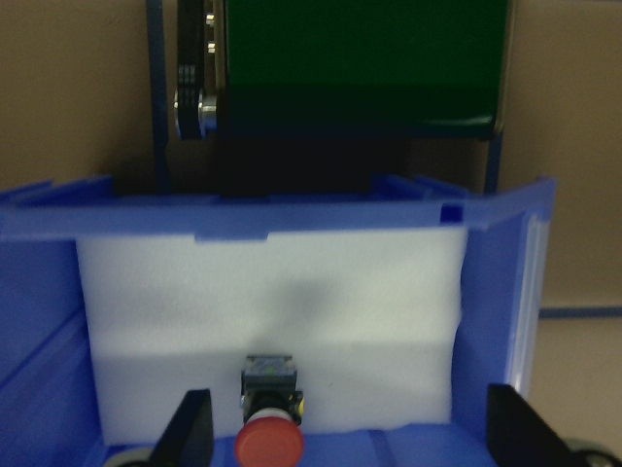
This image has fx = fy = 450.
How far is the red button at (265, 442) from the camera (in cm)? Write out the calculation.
Physical size ≈ 3.9 cm
Edge pixels: (235, 442), (303, 442)
Size in pixels = 303 - 235 = 68 px
Distance = focal length * physical size / size in pixels = 450 * 3.9 / 68 = 25.8 cm
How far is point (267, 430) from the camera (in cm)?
25.8
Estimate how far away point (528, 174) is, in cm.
33.6
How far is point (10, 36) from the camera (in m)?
0.28
